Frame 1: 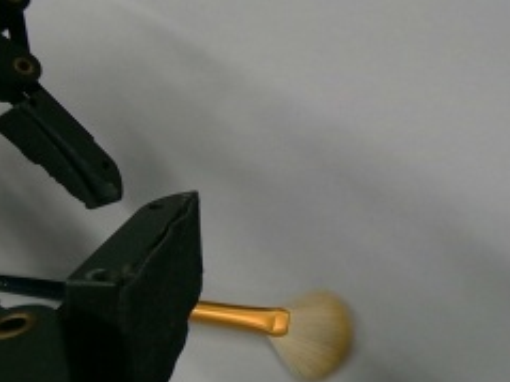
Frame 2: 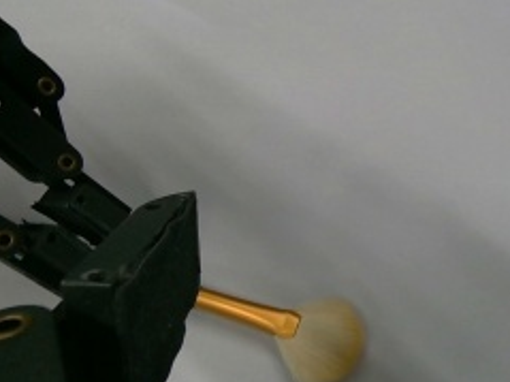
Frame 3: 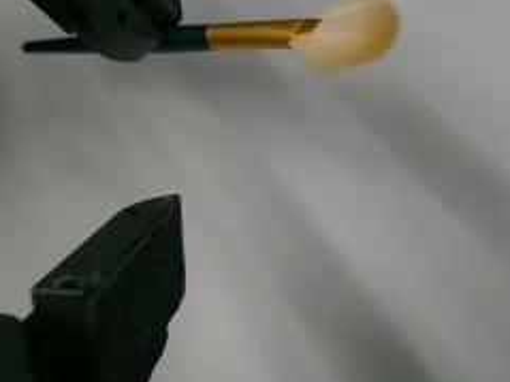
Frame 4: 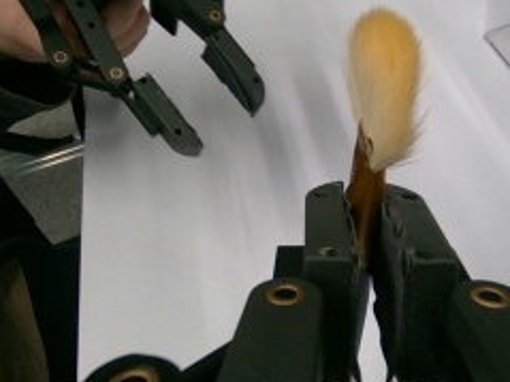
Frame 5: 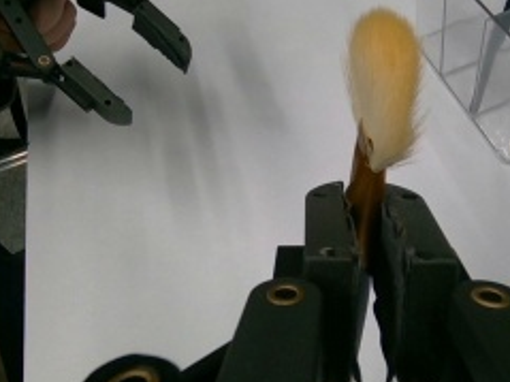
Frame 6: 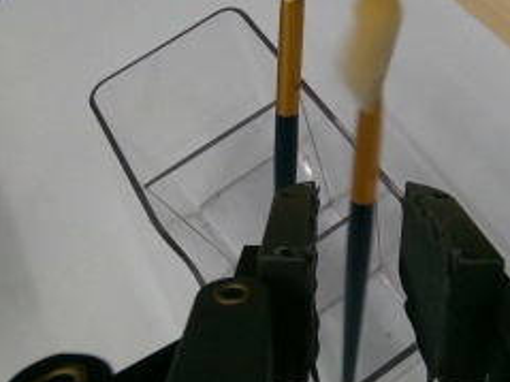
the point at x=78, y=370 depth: 6 cm.
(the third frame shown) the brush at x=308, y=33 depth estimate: 11 cm.
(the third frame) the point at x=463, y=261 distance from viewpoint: 15 cm.
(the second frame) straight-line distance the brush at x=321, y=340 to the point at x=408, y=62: 14 cm.
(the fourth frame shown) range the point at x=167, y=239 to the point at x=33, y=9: 15 cm.
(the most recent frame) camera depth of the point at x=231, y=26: 17 cm.
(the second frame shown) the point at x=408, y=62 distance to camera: 22 cm.
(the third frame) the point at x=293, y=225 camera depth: 17 cm.
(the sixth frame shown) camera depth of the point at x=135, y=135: 17 cm.
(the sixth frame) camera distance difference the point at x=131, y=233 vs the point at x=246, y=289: 19 cm.
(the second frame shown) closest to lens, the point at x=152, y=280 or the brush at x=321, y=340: The point at x=152, y=280.
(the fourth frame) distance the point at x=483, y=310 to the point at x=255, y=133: 28 cm.
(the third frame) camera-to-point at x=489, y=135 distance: 17 cm.
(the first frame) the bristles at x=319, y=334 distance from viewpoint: 15 cm.
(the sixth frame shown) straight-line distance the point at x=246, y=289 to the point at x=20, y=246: 24 cm.
